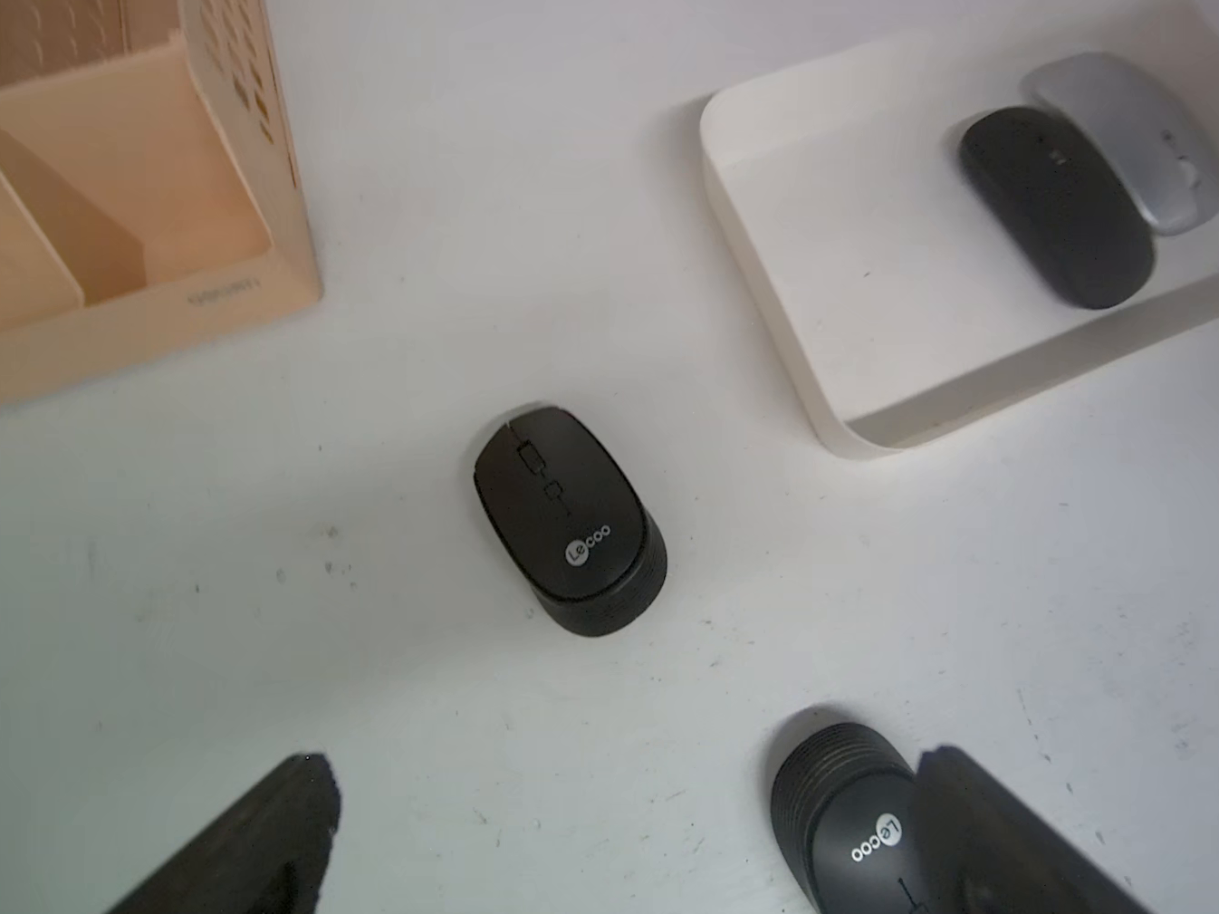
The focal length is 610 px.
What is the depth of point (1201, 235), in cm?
32.0
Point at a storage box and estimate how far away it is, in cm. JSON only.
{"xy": [37, 212], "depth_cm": 24.6}
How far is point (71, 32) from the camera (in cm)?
30.5
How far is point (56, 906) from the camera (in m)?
0.238
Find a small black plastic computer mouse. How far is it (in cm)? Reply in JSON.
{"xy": [847, 783], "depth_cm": 22.2}
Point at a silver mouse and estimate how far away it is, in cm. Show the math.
Position in the image: (1137, 121)
Edges: (1065, 58), (1213, 214)
Span in the image = sqrt((1213 - 1065)^2 + (214 - 58)^2) = 215 px
Real span: about 11.6 cm
Distance from the camera = focal length * real span / span in the image = 610 * 11.6 / 215 = 32.9 cm
